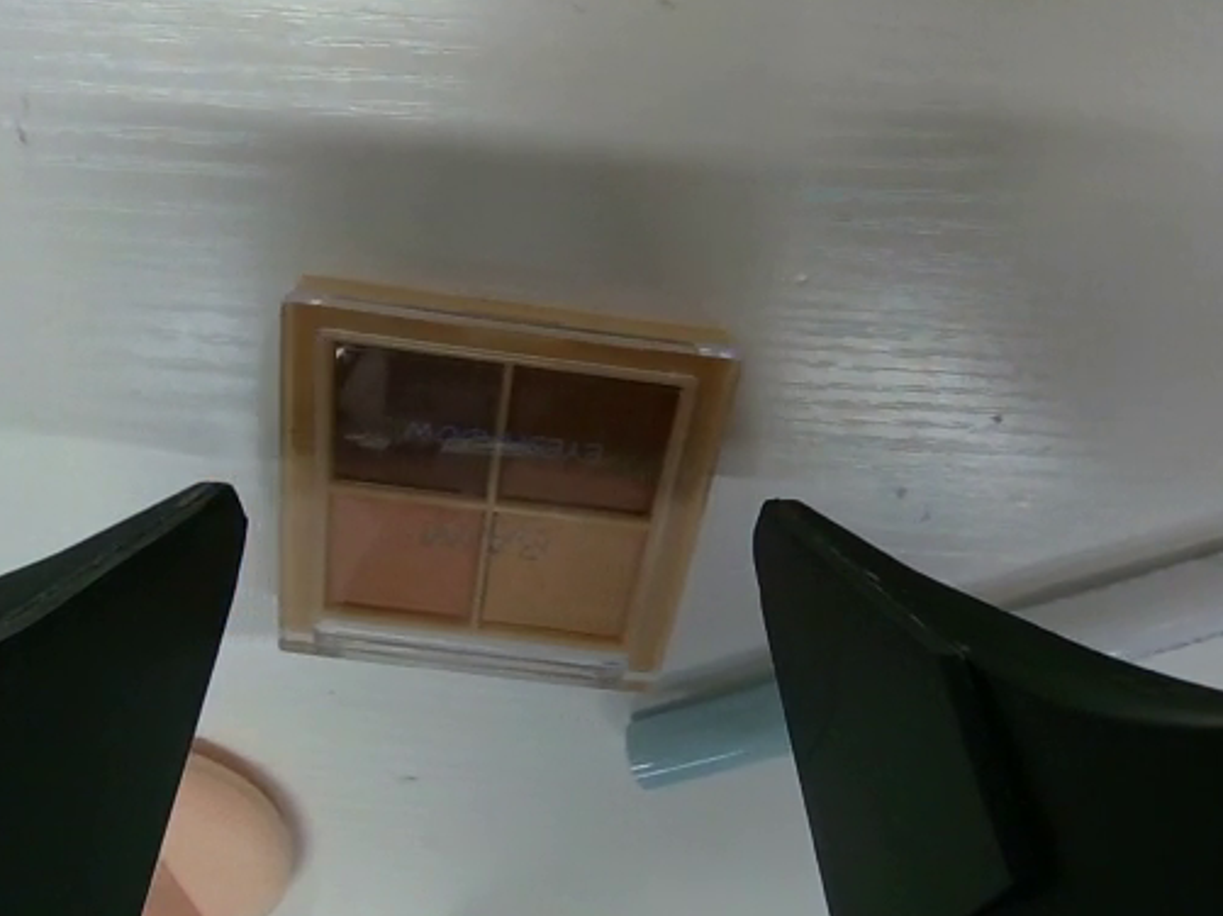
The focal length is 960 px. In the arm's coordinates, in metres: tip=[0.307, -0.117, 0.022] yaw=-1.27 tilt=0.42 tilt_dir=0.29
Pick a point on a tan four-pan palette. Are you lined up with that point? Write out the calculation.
Tan four-pan palette: pixel (498, 481)
Spot straight below the gripper: (494, 487)
Error right in the picture ≈ 0.000 m
Error up in the picture ≈ 0.001 m
Picture right, in the arm's axes = (cos(yaw), sin(yaw)) = (cos(-1.27), sin(-1.27)) = (0.296, -0.955)
Picture up, in the arm's axes = (-sin(yaw), cos(yaw)) = (0.955, 0.296)
Move = error right × picture right + error up × picture up = 0.000 × (0.296, -0.955) + 0.001 × (0.955, 0.296) = (0.001, 0.000) m
Target = tip + move = (0.307, -0.117) + (0.001, 0.000) = (0.308, -0.117) m
Distance to move = √(0.001² + 0.000²) = 0.001 m
Lined up (within 0.02 m)? 0.001 < 0.02, so yes
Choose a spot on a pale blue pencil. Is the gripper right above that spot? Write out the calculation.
Pale blue pencil: pixel (727, 727)
Spot straight below the gripper: (494, 487)
Error right in the picture ≈ 0.043 m
Error up in the picture ≈ -0.052 m
Picture right, in the arm's axes = (cos(yaw), sin(yaw)) = (cos(-1.27), sin(-1.27)) = (0.296, -0.955)
Picture up, in the arm's axes = (-sin(yaw), cos(yaw)) = (0.955, 0.296)
Move = error right × picture right + error up × picture up = 0.043 × (0.296, -0.955) + (-0.052) × (0.955, 0.296) = (-0.037, -0.056) m
Target = tip + move = (0.307, -0.117) + (-0.037, -0.056) = (0.270, -0.173) m
Distance to move = √((-0.037)² + (-0.056)²) = 0.067 m
Lined up (within 0.02 m)? 0.067 ≥ 0.02, so no
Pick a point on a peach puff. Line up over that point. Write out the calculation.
Peach puff: pixel (213, 849)
Spot straight below the gripper: (494, 487)
Error right in the picture ≈ -0.060 m
Error up in the picture ≈ -0.087 m
Picture right, in the arm's axes = (cos(yaw), sin(yaw)) = (cos(-1.27), sin(-1.27)) = (0.296, -0.955)
Picture up, in the arm's axes = (-sin(yaw), cos(yaw)) = (0.955, 0.296)
Move = error right × picture right + error up × picture up = -0.060 × (0.296, -0.955) + (-0.087) × (0.955, 0.296) = (-0.101, 0.032) m
Target = tip + move = (0.307, -0.117) + (-0.101, 0.032) = (0.206, -0.085) m
Distance to move = √((-0.101)² + 0.032²) = 0.106 m
Lined up already (within 0.02 m)? 0.106 ≥ 0.02, so no
